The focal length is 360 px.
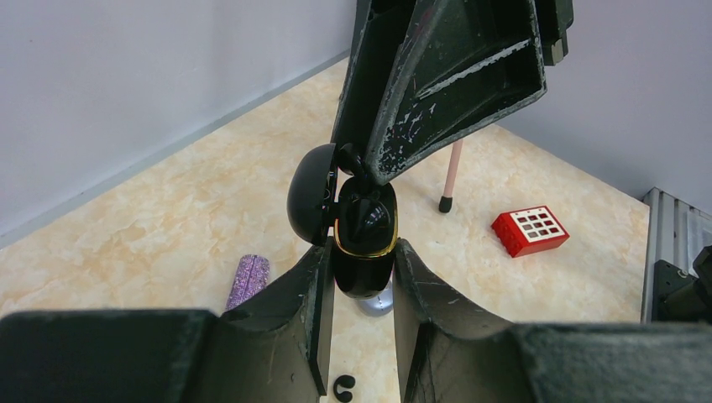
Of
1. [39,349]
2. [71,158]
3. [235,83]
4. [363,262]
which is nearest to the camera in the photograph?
[39,349]

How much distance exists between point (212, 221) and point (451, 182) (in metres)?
0.353

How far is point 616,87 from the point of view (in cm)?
67.6

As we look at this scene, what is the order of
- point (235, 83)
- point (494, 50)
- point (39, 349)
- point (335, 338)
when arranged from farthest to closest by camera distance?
point (235, 83) → point (335, 338) → point (494, 50) → point (39, 349)

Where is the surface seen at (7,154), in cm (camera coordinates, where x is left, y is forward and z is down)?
(39.5, 40.0, -5.2)

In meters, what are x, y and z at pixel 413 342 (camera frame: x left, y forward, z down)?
(-0.011, 0.077, 0.030)

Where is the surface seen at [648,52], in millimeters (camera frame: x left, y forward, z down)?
(-496, 621, -258)

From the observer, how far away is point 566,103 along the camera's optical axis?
73.9 centimetres

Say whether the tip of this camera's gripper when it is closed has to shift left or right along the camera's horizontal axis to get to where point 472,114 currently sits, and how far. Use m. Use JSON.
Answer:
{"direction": "right", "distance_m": 0.047}

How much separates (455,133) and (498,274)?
1.419 ft

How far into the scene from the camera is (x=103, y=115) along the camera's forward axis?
46.8 centimetres

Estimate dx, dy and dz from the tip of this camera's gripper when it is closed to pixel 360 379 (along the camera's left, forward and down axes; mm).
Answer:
(1, 249, 176)

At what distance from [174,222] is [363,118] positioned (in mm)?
412

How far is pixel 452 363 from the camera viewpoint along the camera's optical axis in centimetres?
5.2

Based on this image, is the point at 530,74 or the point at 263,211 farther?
the point at 263,211

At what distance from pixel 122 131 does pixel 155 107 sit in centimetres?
5.8

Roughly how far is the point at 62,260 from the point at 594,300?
70.4 centimetres

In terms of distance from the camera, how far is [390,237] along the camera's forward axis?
12.3cm

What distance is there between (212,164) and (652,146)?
0.816 meters

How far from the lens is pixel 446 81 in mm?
140

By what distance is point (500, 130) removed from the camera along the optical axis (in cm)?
77.3

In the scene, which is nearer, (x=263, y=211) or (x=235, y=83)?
(x=263, y=211)

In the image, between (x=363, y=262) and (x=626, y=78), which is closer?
(x=363, y=262)

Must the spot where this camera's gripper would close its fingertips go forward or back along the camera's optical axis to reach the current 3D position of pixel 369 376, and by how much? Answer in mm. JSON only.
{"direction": "forward", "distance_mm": 253}

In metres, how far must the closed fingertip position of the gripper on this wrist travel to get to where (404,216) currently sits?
0.419

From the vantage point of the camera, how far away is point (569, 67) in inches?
27.42

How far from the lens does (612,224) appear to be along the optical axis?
2.129 ft
